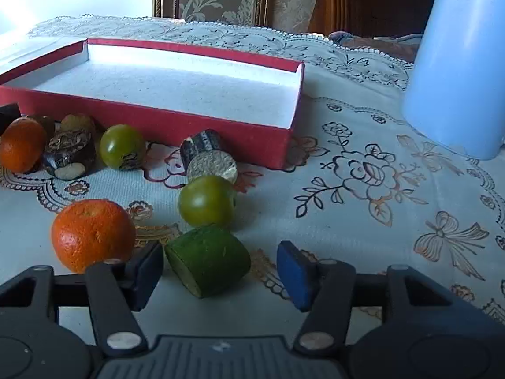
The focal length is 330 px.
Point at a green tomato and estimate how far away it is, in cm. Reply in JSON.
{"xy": [207, 201], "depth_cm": 17.7}
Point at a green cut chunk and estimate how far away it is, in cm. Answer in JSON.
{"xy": [207, 260], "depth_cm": 14.0}
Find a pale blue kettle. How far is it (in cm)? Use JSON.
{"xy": [477, 64], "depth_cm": 25.7}
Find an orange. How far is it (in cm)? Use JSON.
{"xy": [92, 232], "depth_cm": 14.6}
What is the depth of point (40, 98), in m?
0.271
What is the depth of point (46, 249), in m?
0.167
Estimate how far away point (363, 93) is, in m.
0.402
